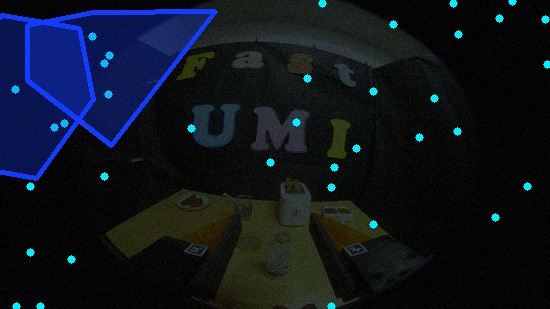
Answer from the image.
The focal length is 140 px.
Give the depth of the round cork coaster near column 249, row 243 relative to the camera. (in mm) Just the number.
402
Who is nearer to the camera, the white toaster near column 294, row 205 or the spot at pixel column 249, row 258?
spot at pixel column 249, row 258
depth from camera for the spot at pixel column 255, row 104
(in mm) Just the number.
772
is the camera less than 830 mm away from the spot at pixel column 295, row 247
yes
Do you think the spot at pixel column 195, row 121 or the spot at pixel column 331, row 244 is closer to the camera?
spot at pixel column 331, row 244
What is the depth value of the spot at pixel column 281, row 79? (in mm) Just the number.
759
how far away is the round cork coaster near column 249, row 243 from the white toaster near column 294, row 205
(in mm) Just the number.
235
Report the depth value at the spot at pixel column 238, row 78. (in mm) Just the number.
734
